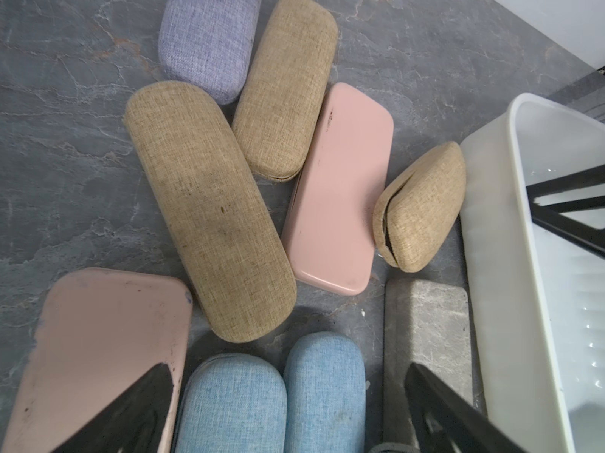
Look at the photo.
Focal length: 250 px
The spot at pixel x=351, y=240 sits 0.193 m from the camera.
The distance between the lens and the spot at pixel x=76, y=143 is 0.156 m.
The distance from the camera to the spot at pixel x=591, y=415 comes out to 0.322 m.
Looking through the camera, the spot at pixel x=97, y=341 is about 0.121 m away.
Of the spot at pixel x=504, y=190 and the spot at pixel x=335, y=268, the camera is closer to the spot at pixel x=335, y=268.
